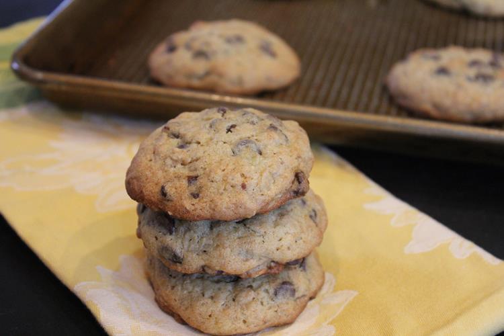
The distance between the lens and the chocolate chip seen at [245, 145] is thirty-three centimetres.
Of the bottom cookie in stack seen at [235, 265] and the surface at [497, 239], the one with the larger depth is the surface at [497, 239].
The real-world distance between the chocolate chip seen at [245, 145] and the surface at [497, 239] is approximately fourteen centimetres.
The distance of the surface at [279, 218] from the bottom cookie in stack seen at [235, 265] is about three centimetres.
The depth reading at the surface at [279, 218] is thirty-four centimetres.
